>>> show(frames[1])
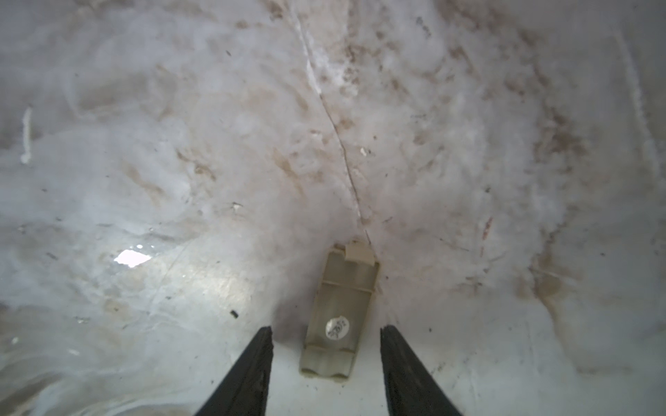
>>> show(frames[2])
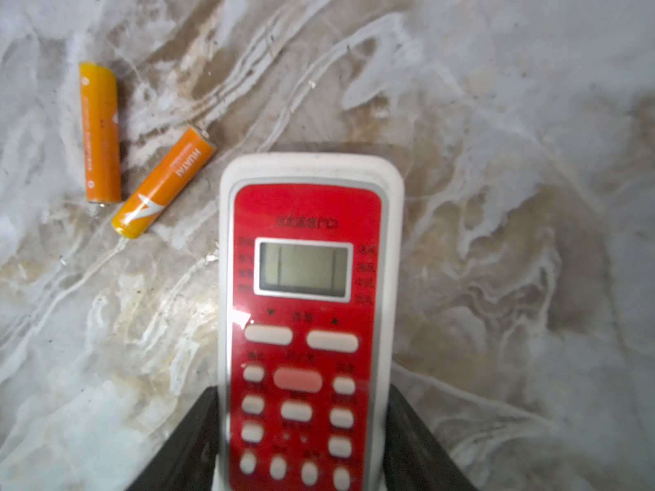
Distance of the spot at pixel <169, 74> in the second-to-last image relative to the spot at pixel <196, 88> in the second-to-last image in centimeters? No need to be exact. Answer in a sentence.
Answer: As the crow flies, the spot at pixel <196, 88> in the second-to-last image to the spot at pixel <169, 74> in the second-to-last image is 1 cm.
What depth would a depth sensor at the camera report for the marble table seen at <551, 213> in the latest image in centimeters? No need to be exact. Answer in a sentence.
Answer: The camera sees the marble table seen at <551, 213> in the latest image at a depth of 9 cm.
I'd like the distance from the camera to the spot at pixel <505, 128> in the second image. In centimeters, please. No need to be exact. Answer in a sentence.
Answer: From where the picture was taken, the spot at pixel <505, 128> in the second image is about 9 cm away.
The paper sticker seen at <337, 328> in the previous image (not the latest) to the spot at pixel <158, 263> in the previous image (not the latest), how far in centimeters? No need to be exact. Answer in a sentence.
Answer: The paper sticker seen at <337, 328> in the previous image (not the latest) and the spot at pixel <158, 263> in the previous image (not the latest) are 8 cm apart.
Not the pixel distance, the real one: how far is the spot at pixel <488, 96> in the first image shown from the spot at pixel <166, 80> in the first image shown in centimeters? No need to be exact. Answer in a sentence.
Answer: Between the spot at pixel <488, 96> in the first image shown and the spot at pixel <166, 80> in the first image shown, the distance is 12 cm.
